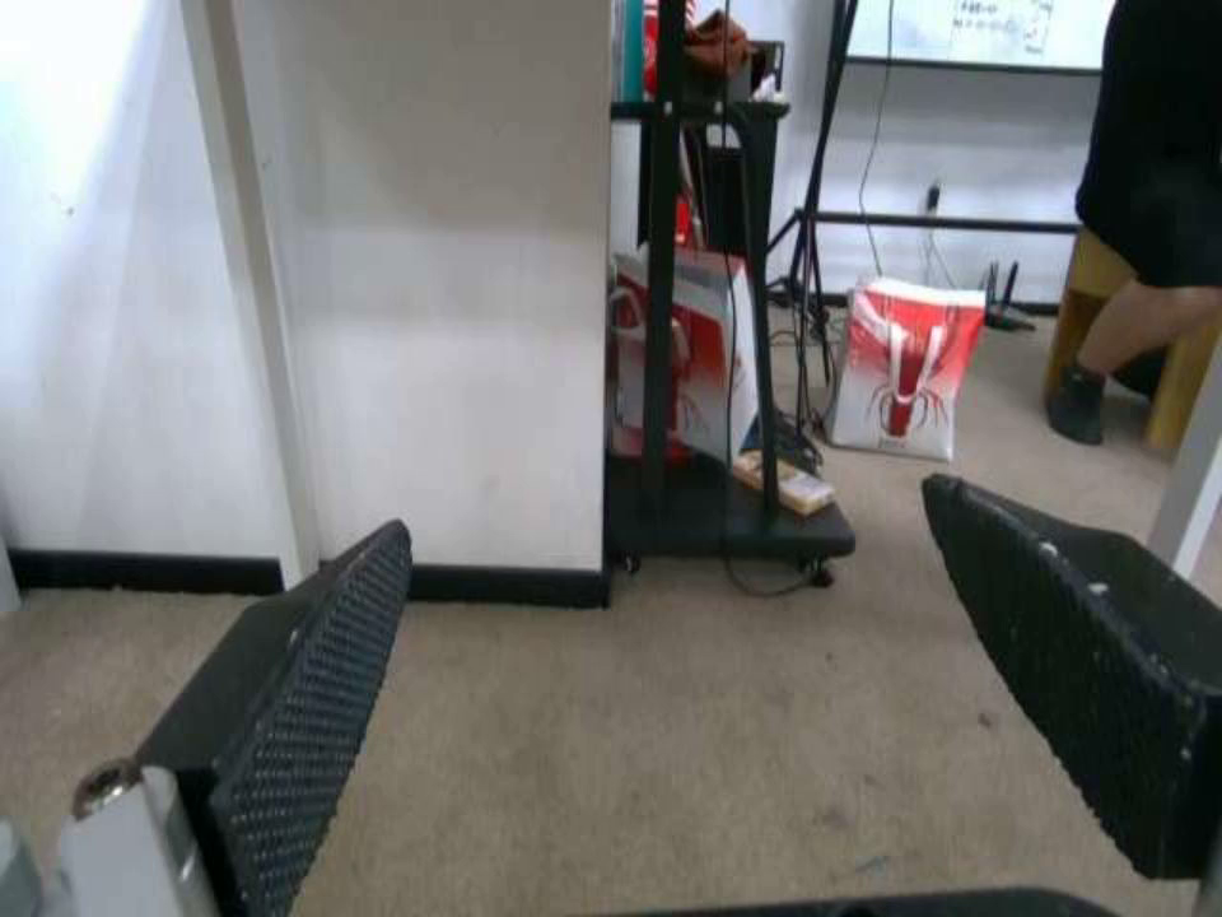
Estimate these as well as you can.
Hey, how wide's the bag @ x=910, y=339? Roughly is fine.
0.3 meters
